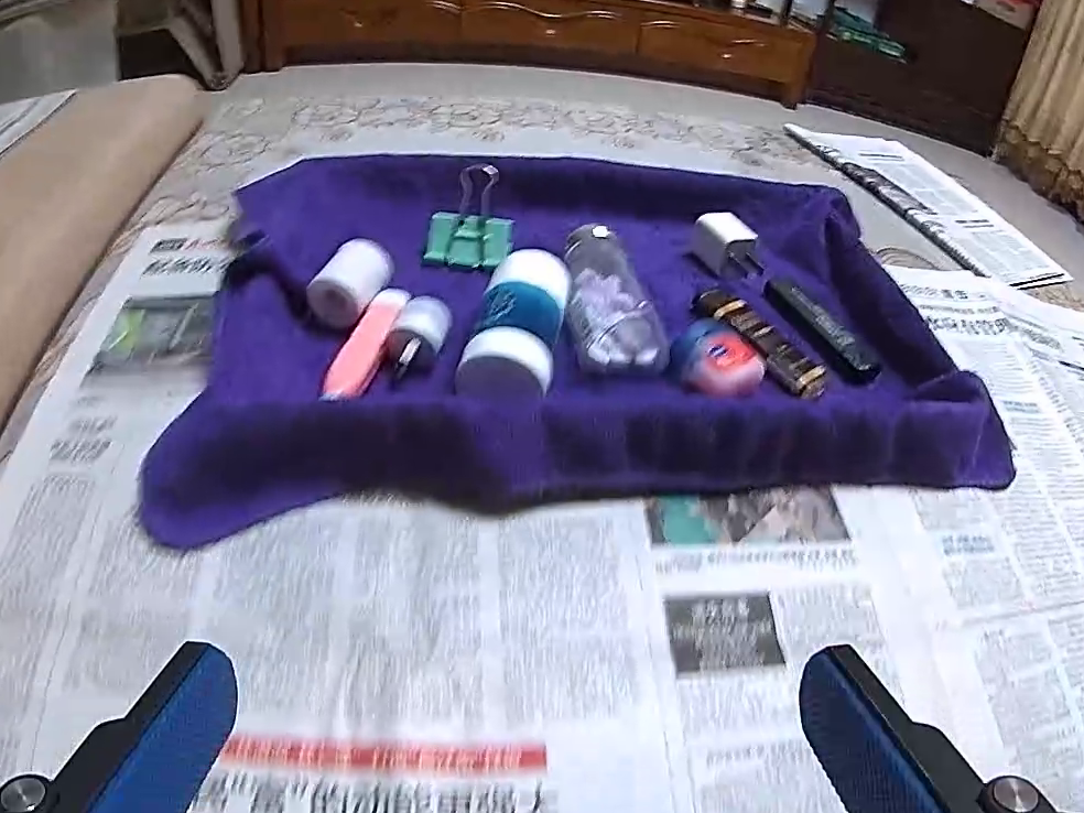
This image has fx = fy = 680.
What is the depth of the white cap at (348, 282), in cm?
30.6
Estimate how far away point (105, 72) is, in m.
1.186
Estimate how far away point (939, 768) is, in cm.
6.8
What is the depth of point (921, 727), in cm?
7.7
